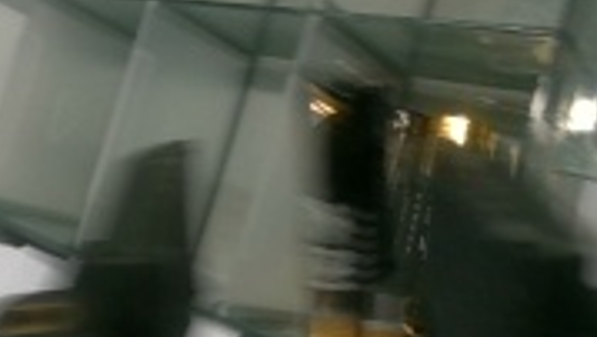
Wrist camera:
How far apart are the box seen at <101, 81> and point <255, 115> in real space, point to point in inches? Just the number.
2.1
Point <125, 131> to point <498, 231>, how far in inches? Just the number.
4.4
Which is nearest the camera out of point <475, 291> and the box seen at <101, 81>?
point <475, 291>
I want to know how far point <431, 138> is from the camera. Answer in inches. Just the number.
6.1
Looking at this photo, is point <498, 231> farther from the camera than point <471, 55>? (Y/N)
N.
Estimate the true distance between point <471, 55> and point <431, 138>. Answer in inches. Just the number.
0.8
